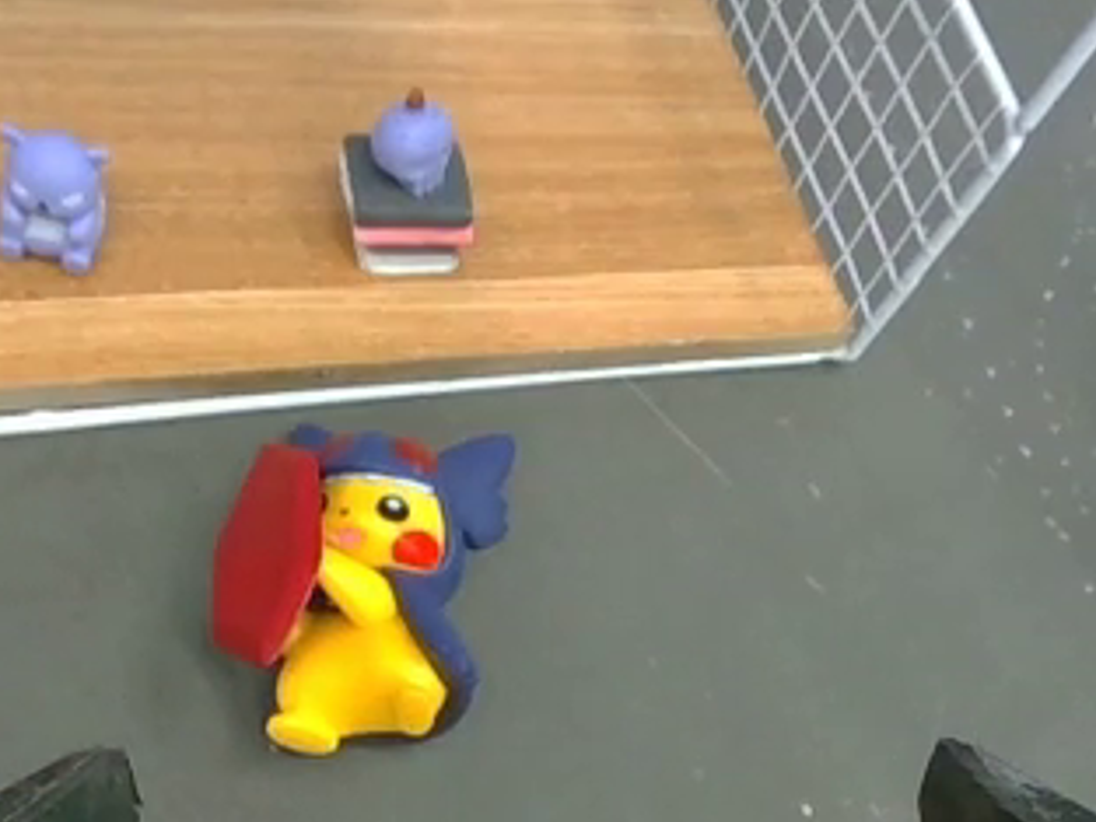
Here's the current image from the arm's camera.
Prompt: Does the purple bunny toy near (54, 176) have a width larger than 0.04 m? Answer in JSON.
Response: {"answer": false}

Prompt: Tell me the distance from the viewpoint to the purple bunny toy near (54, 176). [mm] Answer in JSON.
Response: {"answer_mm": 254}

